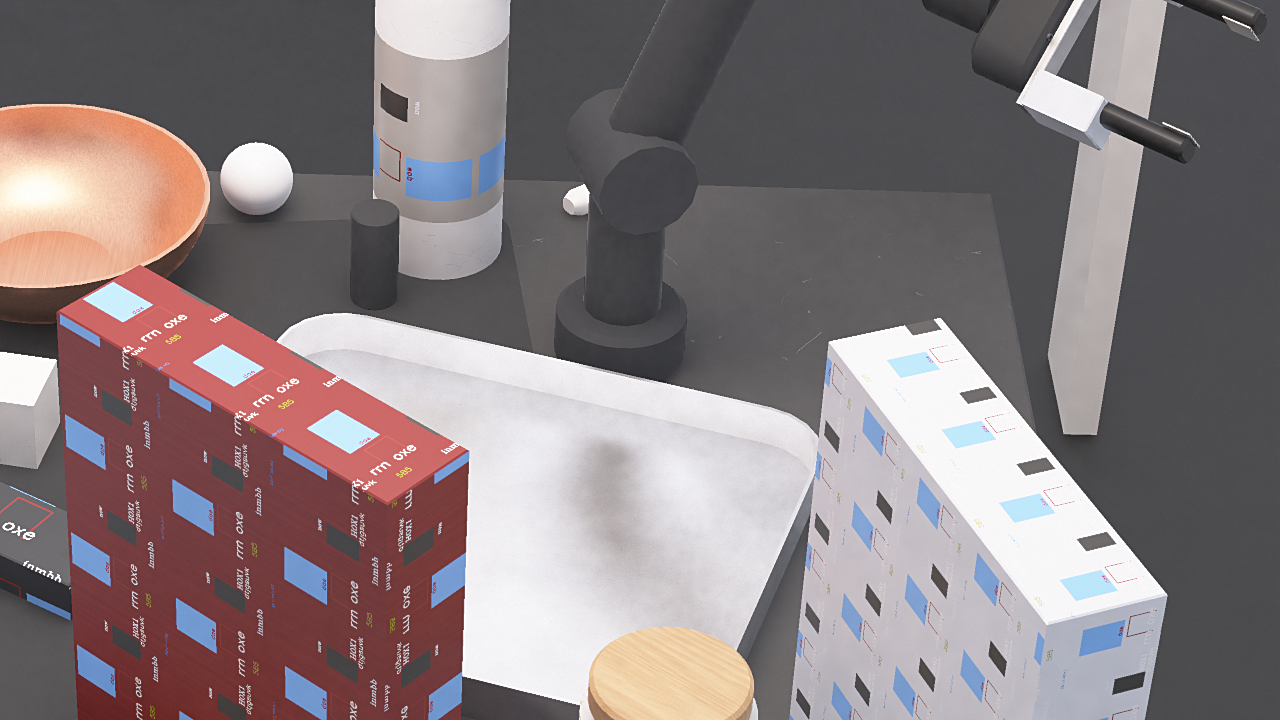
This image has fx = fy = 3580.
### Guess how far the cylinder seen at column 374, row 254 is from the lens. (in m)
2.04

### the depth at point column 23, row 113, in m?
2.11

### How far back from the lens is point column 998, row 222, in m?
3.83

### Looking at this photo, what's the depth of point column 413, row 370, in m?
2.01

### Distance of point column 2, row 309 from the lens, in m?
1.98

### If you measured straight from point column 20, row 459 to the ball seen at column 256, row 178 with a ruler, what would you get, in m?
0.26

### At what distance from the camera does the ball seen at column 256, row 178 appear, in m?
2.10

